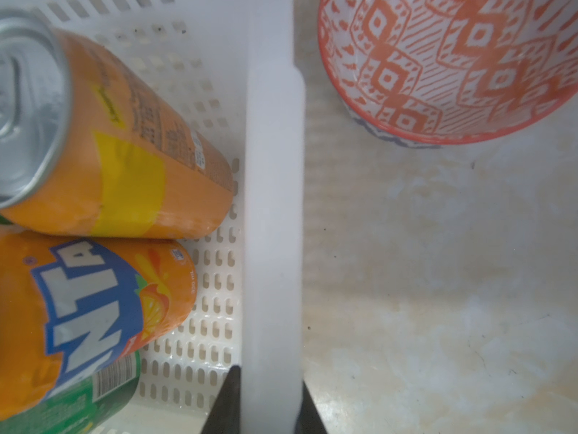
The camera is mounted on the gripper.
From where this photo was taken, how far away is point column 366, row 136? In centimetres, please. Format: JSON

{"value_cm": 16.8}

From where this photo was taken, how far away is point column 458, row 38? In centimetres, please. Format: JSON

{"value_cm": 15.2}

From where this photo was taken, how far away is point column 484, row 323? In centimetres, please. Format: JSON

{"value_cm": 15.1}

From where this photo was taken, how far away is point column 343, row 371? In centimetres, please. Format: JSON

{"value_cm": 15.7}

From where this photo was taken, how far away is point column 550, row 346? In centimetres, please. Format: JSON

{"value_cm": 14.7}

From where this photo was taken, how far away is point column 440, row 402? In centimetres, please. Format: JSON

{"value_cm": 15.0}

